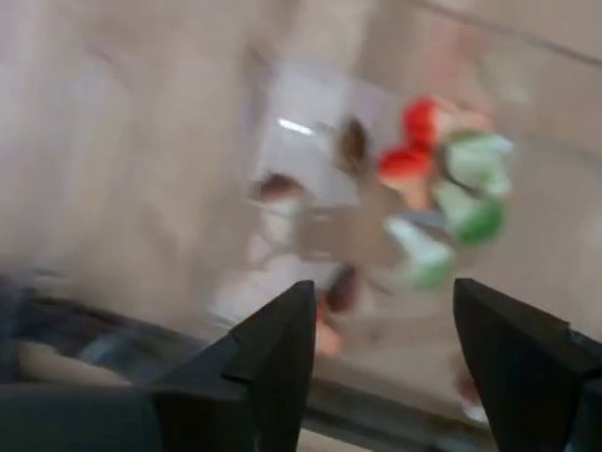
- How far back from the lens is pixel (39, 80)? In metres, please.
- 0.240m
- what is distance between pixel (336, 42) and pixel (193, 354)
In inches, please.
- 7.3in
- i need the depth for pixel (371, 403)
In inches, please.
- 8.6in
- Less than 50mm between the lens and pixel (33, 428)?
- yes
